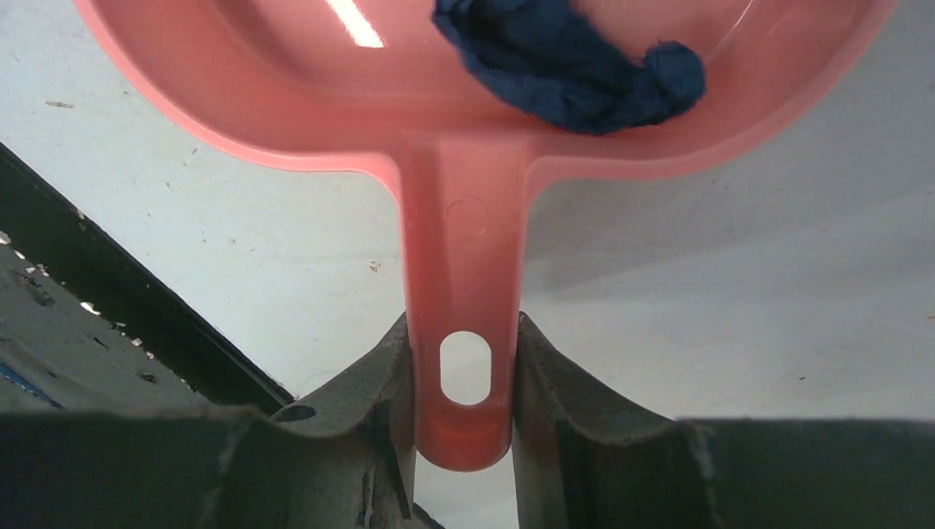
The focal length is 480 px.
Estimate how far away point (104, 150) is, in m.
0.132
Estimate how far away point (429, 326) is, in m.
0.109
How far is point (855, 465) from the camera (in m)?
0.032
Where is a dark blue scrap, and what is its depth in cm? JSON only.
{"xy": [537, 54], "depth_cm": 10.6}
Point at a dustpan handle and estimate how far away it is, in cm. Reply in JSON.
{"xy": [462, 190], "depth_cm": 9.6}
